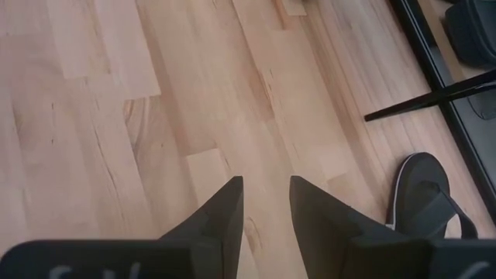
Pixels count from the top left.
The up/down move of the end effector in its own frame that lines it up with the thin black flip-flop is 0.15 m down.
Along the tool axis, the thin black flip-flop sits beyond the tool tip by 0.19 m.
The side offset from the fingertips to the thin black flip-flop works out to 0.23 m right.
